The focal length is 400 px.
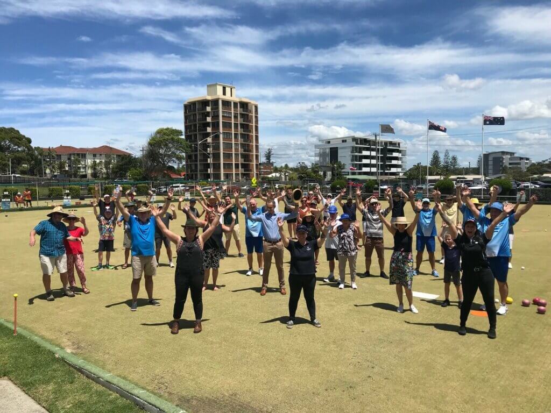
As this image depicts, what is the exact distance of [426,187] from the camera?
49781 mm

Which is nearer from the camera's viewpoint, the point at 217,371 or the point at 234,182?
the point at 217,371

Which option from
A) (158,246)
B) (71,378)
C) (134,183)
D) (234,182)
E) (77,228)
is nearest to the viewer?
(71,378)

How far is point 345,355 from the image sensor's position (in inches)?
215

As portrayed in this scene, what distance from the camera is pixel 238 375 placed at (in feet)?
16.3

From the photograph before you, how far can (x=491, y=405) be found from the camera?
13.8 ft

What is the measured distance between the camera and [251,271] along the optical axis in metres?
10.3

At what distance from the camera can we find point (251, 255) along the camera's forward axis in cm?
1038

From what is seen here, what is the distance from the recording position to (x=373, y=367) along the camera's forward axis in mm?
5141

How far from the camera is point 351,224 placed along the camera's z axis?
29.3ft

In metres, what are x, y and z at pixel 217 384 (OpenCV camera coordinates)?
(-0.70, 2.13, 4.73)

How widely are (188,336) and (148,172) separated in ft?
251

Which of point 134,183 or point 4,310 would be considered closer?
point 4,310

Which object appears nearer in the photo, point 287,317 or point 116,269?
point 287,317

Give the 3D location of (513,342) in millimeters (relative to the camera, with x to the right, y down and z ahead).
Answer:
(3482, 1999, 5816)

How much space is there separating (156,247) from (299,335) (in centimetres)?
559

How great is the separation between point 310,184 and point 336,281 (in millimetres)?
50059

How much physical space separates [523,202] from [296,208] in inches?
1220

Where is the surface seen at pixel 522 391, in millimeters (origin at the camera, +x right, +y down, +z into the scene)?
(2797, 2091, 4488)

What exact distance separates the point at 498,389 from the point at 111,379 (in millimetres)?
4497

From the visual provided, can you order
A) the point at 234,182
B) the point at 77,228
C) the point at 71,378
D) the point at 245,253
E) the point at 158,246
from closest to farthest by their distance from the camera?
the point at 71,378 → the point at 77,228 → the point at 158,246 → the point at 245,253 → the point at 234,182

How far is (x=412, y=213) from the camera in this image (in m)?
26.6

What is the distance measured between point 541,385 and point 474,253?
6.34 feet
